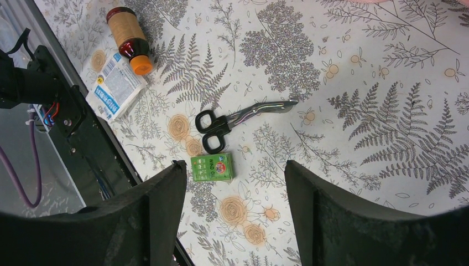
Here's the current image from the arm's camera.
- Putting the scissors near (223, 123) and the white gauze packet near (118, 86) in a lunchbox without changing their sideways order in the image, on which side does the scissors near (223, 123) end up: right or left?
- right
- Pick the item nearer the photo's right edge: the white gauze packet near (118, 86) or the scissors near (223, 123)?
- the scissors
